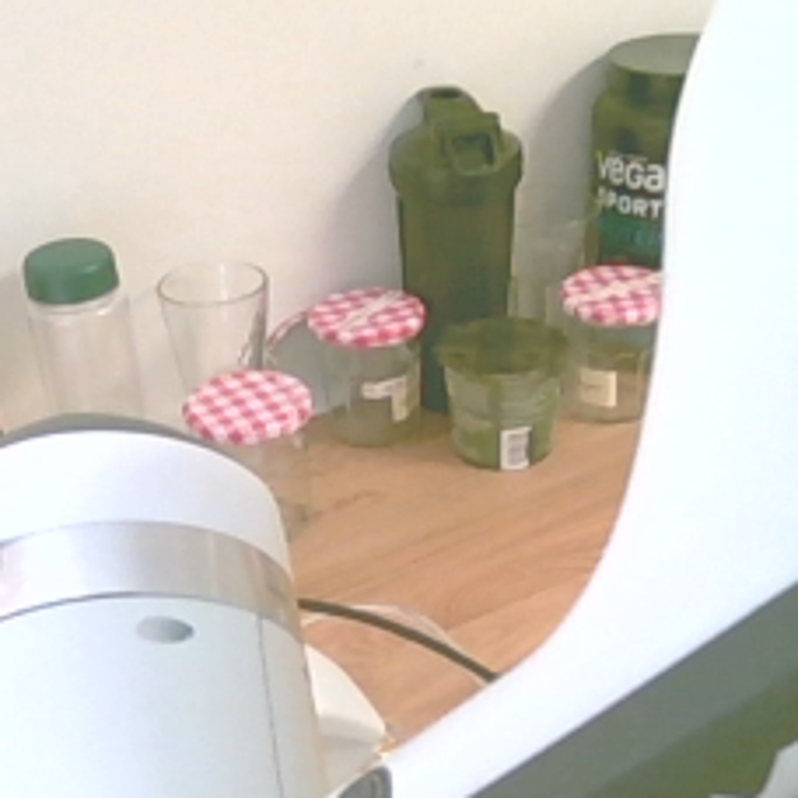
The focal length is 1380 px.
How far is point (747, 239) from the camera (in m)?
0.210
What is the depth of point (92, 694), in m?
0.294
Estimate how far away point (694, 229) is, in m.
0.218
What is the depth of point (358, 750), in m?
0.496
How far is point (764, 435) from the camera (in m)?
0.206
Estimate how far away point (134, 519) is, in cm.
31.6
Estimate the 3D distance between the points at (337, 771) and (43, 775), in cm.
22.1
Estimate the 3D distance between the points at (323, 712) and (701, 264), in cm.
26.6
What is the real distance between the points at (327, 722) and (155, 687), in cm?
17.1
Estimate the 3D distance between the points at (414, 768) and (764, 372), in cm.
8.8
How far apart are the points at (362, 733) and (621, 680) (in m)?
0.271
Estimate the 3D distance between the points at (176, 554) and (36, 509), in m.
0.034
